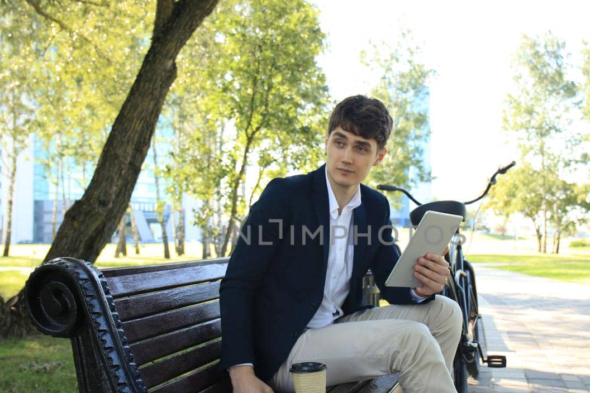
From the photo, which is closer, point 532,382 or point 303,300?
point 303,300

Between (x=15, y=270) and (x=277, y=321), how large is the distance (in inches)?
695

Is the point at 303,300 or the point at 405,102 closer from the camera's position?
the point at 303,300

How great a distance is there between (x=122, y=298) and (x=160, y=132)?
33110 mm

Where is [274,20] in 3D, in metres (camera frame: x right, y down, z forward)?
(-0.33, -2.90, 10.58)

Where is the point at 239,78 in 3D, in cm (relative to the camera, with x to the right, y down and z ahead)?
(-91, -196, 1070)

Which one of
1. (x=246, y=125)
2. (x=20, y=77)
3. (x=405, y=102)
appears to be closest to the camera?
(x=246, y=125)

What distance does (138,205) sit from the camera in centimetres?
8031

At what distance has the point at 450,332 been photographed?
2.52 meters

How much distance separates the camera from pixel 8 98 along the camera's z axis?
25305 millimetres

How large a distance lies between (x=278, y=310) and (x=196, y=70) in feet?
44.0

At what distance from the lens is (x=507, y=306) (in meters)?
10.3

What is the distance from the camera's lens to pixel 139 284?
208cm

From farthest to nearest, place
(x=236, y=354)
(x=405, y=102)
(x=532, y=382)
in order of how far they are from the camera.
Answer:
(x=405, y=102), (x=532, y=382), (x=236, y=354)

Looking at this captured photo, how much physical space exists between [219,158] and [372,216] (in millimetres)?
8958

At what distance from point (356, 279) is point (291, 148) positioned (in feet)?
28.7

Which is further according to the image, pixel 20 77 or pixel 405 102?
pixel 405 102

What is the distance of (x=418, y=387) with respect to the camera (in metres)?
2.08

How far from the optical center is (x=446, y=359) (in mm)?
2562

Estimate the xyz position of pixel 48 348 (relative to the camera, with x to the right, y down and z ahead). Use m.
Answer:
(-2.36, 1.46, 6.10)

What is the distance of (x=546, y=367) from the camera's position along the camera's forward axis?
17.8 ft

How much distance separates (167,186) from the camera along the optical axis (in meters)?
12.0

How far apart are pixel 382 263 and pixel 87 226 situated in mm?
4062
